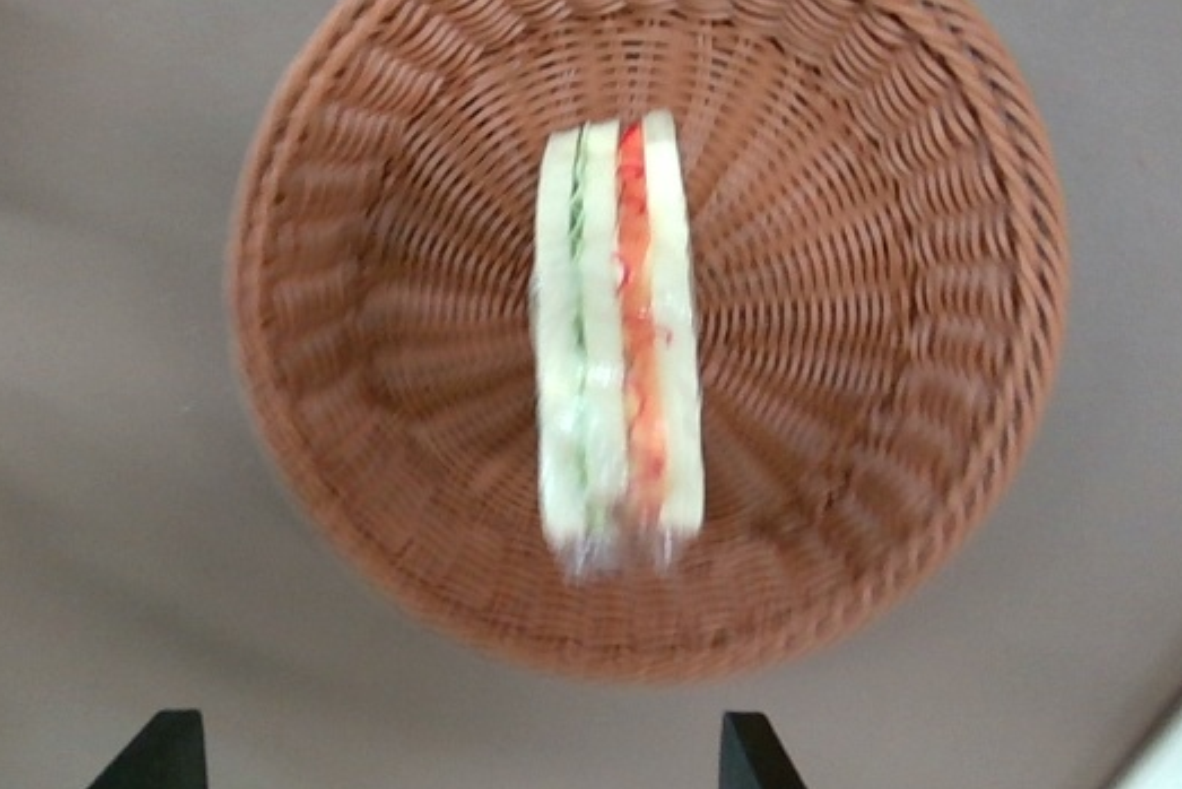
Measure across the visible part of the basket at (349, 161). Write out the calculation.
Physical size ~ 28.9 cm
Edges: (229, 284), (1063, 284)
Apparent size = 1063 - 229 = 834 px
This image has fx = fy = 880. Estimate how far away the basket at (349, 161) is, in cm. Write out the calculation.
Distance = focal length * physical size / apparent size = 880 * 28.9 / 834 = 30.5 cm
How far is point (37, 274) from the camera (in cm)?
38.5
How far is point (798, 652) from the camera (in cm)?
34.7
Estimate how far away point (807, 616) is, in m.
0.348
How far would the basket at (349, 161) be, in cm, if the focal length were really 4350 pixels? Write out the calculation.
Distance = focal length * physical size / apparent size = 4350 * 28.9 / 834 = 150.7 cm
